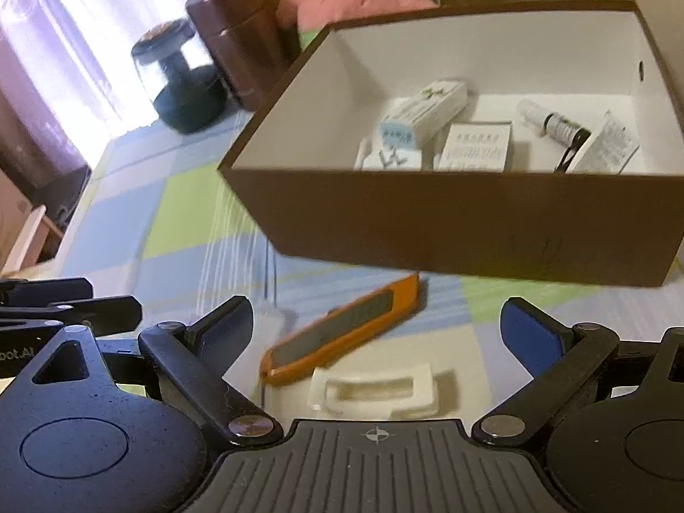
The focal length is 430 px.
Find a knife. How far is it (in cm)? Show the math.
Location: (344, 328)
Endpoints: (330, 311), (352, 350)
Apparent size = sqrt((352 - 330)**2 + (350 - 311)**2) = 45 px
Physical size ~ 3.5 cm
Depth = focal length * physical size / apparent size = 430 * 3.5 / 45 = 33.4 cm
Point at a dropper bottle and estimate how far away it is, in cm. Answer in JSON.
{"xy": [550, 121], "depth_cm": 38.8}
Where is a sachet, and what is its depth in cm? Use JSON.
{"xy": [607, 144], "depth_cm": 35.1}
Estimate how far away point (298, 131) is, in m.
0.425
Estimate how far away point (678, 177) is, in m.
0.192
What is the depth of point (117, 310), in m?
0.183
